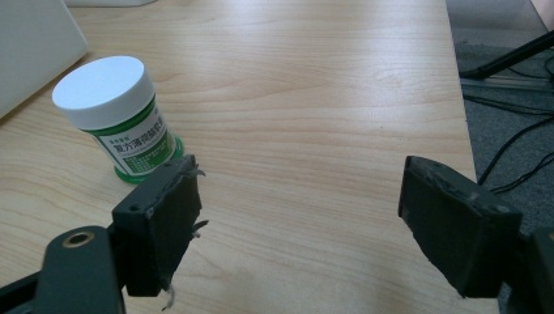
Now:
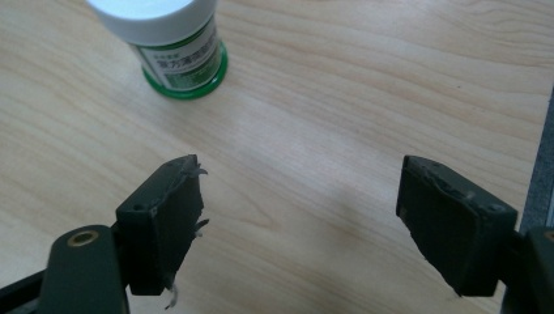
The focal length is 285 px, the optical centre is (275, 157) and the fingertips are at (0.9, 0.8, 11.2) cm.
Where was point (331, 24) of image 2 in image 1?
[265, 110]
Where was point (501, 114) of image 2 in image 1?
[426, 138]
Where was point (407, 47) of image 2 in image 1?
[328, 111]
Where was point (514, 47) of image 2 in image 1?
[419, 93]
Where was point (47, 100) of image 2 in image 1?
[36, 205]
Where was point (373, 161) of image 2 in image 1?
[315, 199]
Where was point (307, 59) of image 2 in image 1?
[248, 136]
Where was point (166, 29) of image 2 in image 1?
[115, 110]
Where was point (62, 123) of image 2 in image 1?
[42, 221]
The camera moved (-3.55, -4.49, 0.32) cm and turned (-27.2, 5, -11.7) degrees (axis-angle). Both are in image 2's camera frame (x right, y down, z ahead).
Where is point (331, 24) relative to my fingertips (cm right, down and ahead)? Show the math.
Match in image 1: (265, 110)
Lens distortion: small
Without the rotation = (265, 110) rotated by (27.2, -5, 11.7) degrees = (263, -59)
Disparity in y = -59 - 24 = -83 px
Pixels from centre = -59 - 157 = -216 px
Depth = (focal length * move down - pixels from centre * move ahead) / disparity = (285 * (-4.49) - (-216) * 0.32) / (-83) = (-1279.65 - (-69.12)) / (-83) = -1210.53 / (-83) = 14.6 cm
Right of the camera = (x - centre x) * depth / focal length = (331 - 275) * 14.6 / 285 = 2.9 cm
Down from the camera = (y - centre y) * depth / focal length = (24 - 157) * 14.6 / 285 = -6.8 cm
From the fingertips = (right, down, depth) - fingertips = (2.9, -6.8, 14.6) - (0.9, 0.8, 11.2) = (2.0, -7.6, 3.4) cm
Between the fingers? no
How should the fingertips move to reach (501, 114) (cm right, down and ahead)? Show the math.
Match in image 1: (426, 138)
Lens distortion: small
Without the rotation = (426, 138) rotated by (27.2, -5, 11.7) degrees = (428, 25)
Disparity in y = 25 - 114 = -89 px
Pixels from centre = 25 - 157 = -132 px
Depth = (focal length * move down - pixels from centre * move ahead) / disparity = (285 * (-4.49) - (-132) * 0.32) / (-89) = (-1279.65 - (-42.24)) / (-89) = -1237.41 / (-89) = 13.9 cm
Right of the camera = (x - centre x) * depth / focal length = (501 - 275) * 13.9 / 285 = 11.0 cm
Down from the camera = (y - centre y) * depth / focal length = (114 - 157) * 13.9 / 285 = -2.1 cm
From the fingertips = (right, down, depth) - fingertips = (11.0, -2.1, 13.9) - (0.9, 0.8, 11.2) = (10.1, -2.9, 2.7) cm
Between the fingers? no
